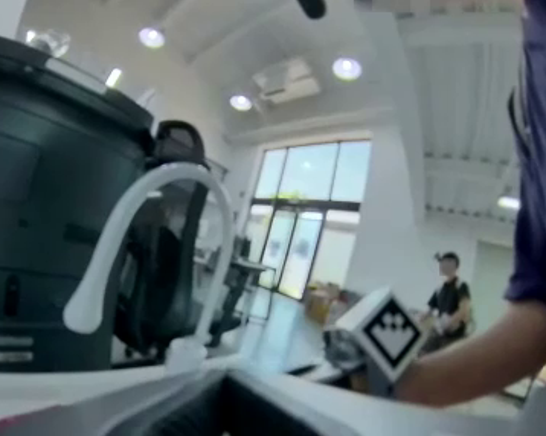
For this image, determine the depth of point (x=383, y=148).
4.94 metres

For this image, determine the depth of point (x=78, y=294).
0.13 metres

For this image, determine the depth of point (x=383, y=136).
5.02 metres

